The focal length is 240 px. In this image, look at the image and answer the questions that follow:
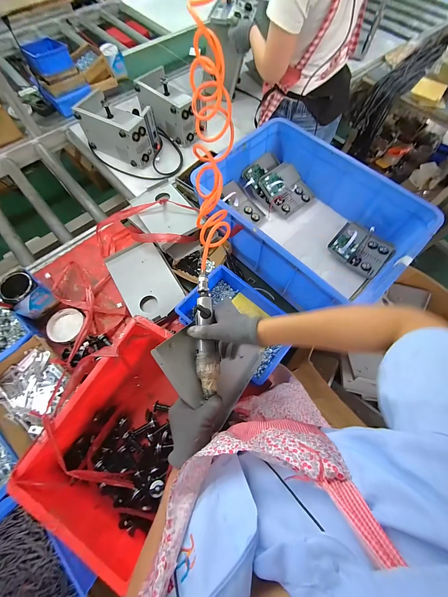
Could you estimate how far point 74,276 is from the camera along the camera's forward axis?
78.7 cm

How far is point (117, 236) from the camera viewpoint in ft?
2.689

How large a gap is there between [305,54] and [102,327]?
3.457 feet

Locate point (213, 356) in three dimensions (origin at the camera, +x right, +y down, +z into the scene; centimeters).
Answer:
(-1.8, 9.9, 40.4)

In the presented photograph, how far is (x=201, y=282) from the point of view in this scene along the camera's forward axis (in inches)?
18.58

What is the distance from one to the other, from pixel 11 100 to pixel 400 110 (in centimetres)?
206.8

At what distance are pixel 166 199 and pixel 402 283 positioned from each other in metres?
1.125

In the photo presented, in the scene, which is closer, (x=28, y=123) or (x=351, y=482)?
(x=351, y=482)

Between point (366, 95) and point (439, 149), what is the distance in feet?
2.123

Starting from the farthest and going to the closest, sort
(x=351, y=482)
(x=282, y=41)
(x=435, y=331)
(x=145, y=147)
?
(x=145, y=147), (x=282, y=41), (x=435, y=331), (x=351, y=482)

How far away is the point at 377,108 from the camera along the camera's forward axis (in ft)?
3.996

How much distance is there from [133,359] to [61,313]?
29.7 cm

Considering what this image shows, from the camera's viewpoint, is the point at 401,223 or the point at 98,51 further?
the point at 98,51

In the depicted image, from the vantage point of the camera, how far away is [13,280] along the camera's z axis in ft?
2.145

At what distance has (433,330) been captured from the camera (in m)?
0.273

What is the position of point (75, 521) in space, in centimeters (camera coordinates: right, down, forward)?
(-28.7, 43.2, 46.1)

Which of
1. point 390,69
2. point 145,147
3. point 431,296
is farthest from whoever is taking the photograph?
point 390,69

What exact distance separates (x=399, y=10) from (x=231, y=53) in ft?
4.625

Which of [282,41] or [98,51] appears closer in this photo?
[282,41]

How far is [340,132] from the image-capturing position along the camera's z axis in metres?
1.610

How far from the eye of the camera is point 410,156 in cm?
150.6

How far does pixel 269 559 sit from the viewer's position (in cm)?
15.8

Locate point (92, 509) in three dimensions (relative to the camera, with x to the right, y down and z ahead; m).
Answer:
(-0.274, 0.440, 0.498)
